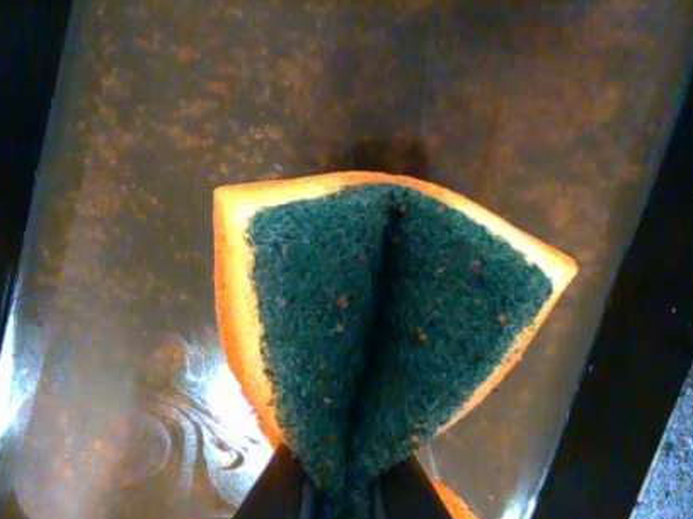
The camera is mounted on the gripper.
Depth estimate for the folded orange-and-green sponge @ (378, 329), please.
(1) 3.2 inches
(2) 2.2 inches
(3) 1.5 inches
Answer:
1
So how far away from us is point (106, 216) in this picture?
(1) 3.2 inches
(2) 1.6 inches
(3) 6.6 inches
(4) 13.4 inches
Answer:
3
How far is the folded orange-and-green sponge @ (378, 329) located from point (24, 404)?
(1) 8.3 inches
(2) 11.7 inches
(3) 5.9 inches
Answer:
3
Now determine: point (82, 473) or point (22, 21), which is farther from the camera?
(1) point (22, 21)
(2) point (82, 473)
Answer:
2
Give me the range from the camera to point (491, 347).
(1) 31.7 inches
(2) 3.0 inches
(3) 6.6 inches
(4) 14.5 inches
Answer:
2
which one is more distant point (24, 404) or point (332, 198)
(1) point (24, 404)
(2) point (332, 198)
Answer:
1
